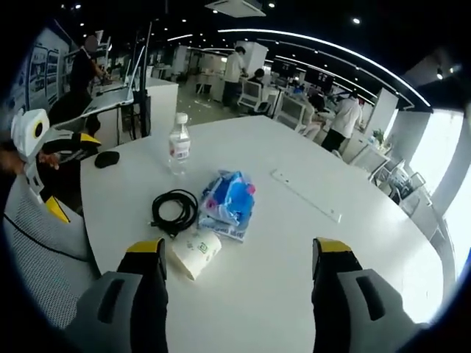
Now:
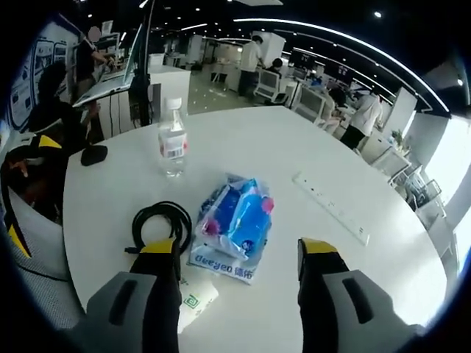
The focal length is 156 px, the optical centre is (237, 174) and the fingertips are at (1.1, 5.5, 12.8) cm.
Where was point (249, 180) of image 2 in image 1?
[236, 172]
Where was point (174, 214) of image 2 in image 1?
[183, 199]
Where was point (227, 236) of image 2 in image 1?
[223, 206]
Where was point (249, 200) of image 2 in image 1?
[236, 185]
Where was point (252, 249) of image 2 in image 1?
[241, 218]
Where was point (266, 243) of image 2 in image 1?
[251, 214]
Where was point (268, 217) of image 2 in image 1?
[252, 197]
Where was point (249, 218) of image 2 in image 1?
[238, 198]
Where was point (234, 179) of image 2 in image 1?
[224, 173]
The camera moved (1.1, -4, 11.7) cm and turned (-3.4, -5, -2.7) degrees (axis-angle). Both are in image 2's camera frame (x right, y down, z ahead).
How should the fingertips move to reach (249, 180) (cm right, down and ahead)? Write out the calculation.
In image 1: (236, 172)
Lens distortion: small
With the camera's turn undone = (236, 172) rotated by (3.4, 5, 2.7) degrees = (250, 163)
Disparity in y = 163 − 180 = -17 px
Pixels from centre = 163 − 174 = -11 px
Depth = (focal length × move down − pixels from centre × move ahead) ÷ disparity = (156 × (-4) − (-11) × 11.7) ÷ (-17) = (-624 − (-128.7)) ÷ (-17) = -495.3 ÷ (-17) = 29.1 cm
Right of the camera = (x − centre x) × depth ÷ focal length = (249 − 237) × 29.1 ÷ 156 = 2.2 cm
Down from the camera = (y − centre y) × depth ÷ focal length = (180 − 174) × 29.1 ÷ 156 = 1.1 cm
From the fingertips = (right, down, depth) − fingertips = (2.2, 1.1, 29.1) − (1.1, 5.5, 12.8) = (1.1, -4.4, 16.3) cm
Between the fingers? no
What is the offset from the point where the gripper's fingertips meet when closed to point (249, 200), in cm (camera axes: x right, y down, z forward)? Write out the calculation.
In image 1: (236, 185)
Lens distortion: small
With the camera's turn undone = (236, 185) rotated by (3.4, 5, 2.7) degrees = (249, 176)
Disparity in y = 176 − 200 = -24 px
Pixels from centre = 176 − 174 = 2 px
Depth = (focal length × move down − pixels from centre × move ahead) ÷ disparity = (156 × (-4) − 2 × 11.7) ÷ (-24) = (-624 − 23.4) ÷ (-24) = -647.4 ÷ (-24) = 27.0 cm
Right of the camera = (x − centre x) × depth ÷ focal length = (249 − 237) × 27.0 ÷ 156 = 2.1 cm
Down from the camera = (y − centre y) × depth ÷ focal length = (200 − 174) × 27.0 ÷ 156 = 4.5 cm
From the fingertips = (right, down, depth) − fingertips = (2.1, 4.5, 27.0) − (1.1, 5.5, 12.8) = (1.0, -1.0, 14.2) cm
Between the fingers? no
